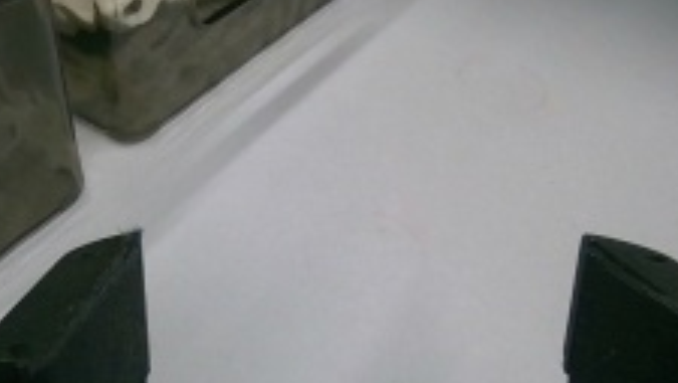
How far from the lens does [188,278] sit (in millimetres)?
196

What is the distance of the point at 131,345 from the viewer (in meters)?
0.089

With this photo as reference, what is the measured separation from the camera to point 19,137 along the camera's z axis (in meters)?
0.176

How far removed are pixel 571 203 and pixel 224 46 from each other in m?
0.143

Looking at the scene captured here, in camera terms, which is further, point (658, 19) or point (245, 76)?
point (658, 19)

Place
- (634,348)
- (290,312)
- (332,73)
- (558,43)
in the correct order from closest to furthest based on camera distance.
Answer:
1. (634,348)
2. (290,312)
3. (332,73)
4. (558,43)

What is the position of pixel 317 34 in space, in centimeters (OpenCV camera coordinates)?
(-1.0, -7.1, 30.3)

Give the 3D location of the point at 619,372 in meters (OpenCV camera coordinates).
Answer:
(0.037, 0.024, 0.087)

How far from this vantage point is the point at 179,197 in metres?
0.220

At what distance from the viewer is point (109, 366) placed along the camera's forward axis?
81 mm

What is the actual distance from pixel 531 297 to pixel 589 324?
11.8 cm

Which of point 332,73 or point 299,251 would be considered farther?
point 332,73

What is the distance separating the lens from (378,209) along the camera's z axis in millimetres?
228

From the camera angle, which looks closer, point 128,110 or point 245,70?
point 128,110

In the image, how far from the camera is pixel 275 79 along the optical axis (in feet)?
0.898

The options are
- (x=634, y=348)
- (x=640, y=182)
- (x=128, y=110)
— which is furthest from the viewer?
(x=640, y=182)

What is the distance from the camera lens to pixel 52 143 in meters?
0.190

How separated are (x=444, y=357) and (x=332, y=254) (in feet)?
0.157

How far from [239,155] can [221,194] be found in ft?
0.069

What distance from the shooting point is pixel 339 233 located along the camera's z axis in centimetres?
21.7

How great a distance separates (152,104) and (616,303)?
0.596ft

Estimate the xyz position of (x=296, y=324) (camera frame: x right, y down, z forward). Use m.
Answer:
(-0.013, 0.039, 0.190)

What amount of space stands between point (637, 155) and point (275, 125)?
0.144m
